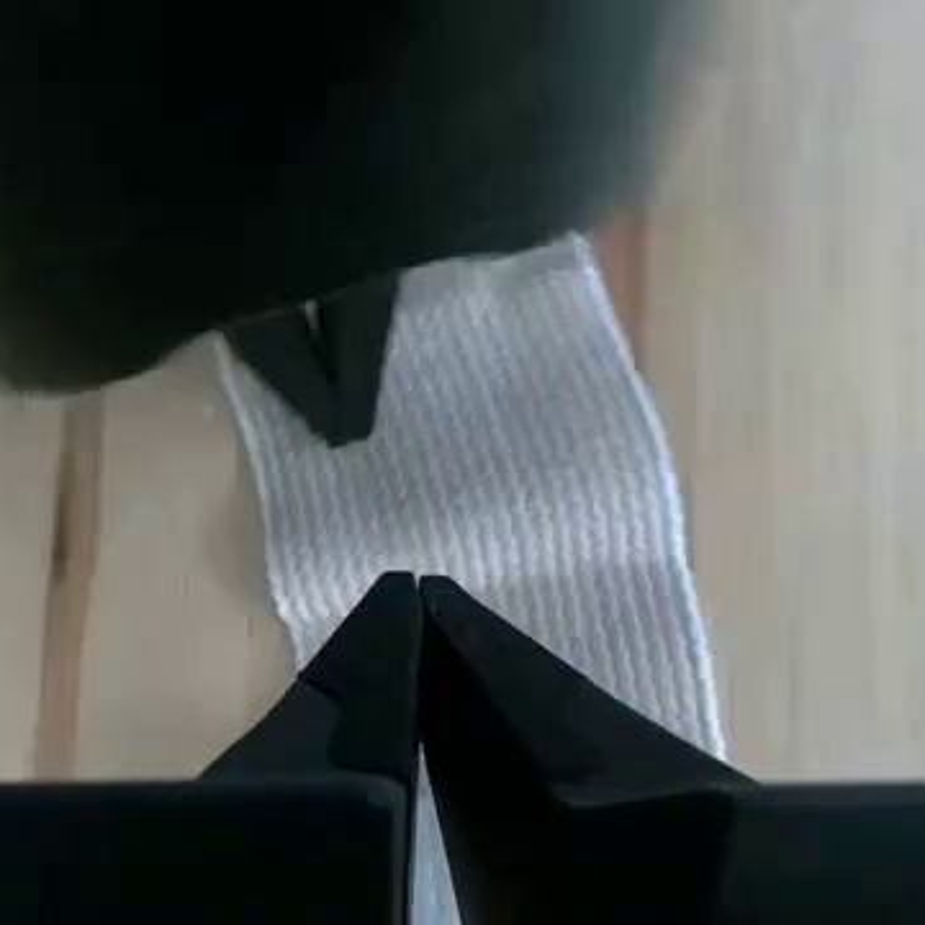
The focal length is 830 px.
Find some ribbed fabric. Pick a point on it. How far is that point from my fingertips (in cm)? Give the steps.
Where the fingertips would meet: pixel (421, 608), depth: about 10.9 cm
Ribbed fabric: pixel (507, 489), depth: about 15.6 cm
Ahead = object depth - fingertip depth = 15.6 - 10.9 = 4.7 cm
Right of the fingertips: about 2.1 cm
Down from the fingertips: about -1.4 cm
Distance = sqrt(ahead^2 + right^2 + down^2) = sqrt(4.7^2 + 2.1^2 + (-1.4)^2) = 5.3 cm
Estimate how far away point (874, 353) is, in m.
0.151
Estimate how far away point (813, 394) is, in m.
0.152
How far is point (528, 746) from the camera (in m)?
0.063
